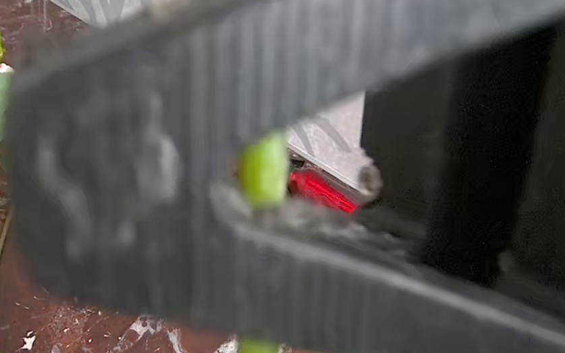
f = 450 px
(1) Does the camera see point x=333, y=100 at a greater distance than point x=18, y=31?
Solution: no
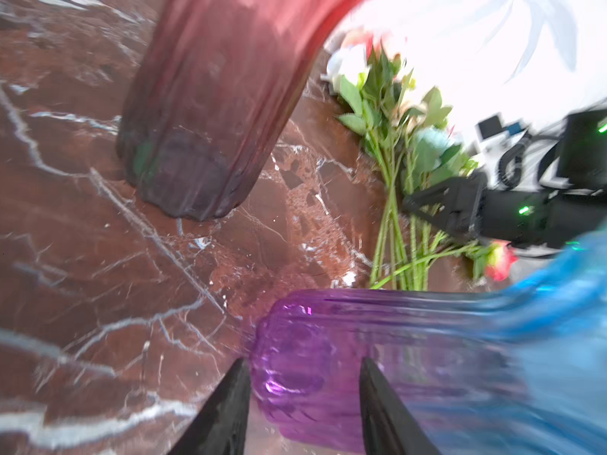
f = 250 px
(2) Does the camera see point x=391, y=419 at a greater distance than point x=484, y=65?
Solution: no
